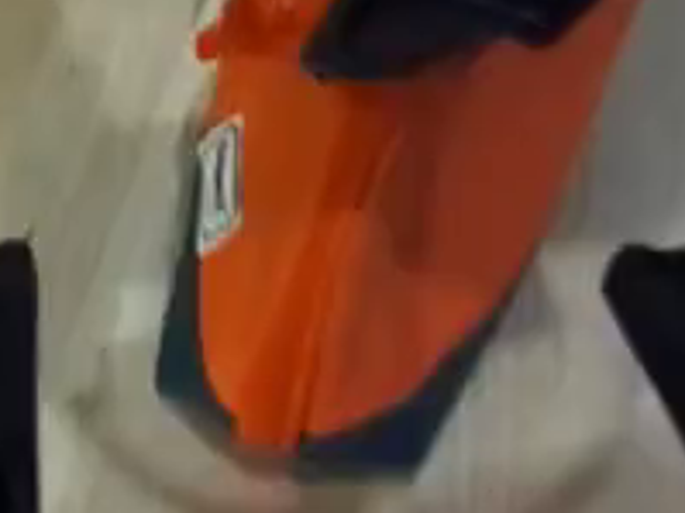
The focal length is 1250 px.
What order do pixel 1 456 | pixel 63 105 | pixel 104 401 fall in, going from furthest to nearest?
pixel 63 105
pixel 104 401
pixel 1 456

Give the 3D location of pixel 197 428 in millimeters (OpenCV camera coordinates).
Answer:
(-41, 49, 357)

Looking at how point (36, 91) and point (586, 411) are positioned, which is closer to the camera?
point (586, 411)

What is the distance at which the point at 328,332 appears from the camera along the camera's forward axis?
31.1cm

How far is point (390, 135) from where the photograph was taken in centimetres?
30.4

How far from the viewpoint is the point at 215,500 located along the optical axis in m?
0.35

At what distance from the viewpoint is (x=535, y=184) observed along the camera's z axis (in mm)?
358

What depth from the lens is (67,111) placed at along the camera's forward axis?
16.18 inches

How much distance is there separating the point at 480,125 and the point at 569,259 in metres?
0.09

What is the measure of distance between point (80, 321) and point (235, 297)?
64mm

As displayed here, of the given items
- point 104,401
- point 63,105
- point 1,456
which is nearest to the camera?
point 1,456

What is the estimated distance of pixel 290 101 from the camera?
323 mm

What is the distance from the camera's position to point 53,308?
0.37 meters

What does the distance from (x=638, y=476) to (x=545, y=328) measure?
48 mm

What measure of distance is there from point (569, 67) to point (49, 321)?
0.530ft

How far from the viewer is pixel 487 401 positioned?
0.38 meters

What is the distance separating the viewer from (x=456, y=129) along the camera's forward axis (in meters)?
0.32

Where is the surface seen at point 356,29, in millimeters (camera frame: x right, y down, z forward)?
(2, -45, 256)

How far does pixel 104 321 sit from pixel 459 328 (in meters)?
0.10

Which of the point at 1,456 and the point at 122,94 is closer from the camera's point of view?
the point at 1,456

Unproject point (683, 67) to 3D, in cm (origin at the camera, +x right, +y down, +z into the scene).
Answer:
(10.9, -6.4, 45.1)

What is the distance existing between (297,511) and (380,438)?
0.03 metres

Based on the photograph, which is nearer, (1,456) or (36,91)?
(1,456)
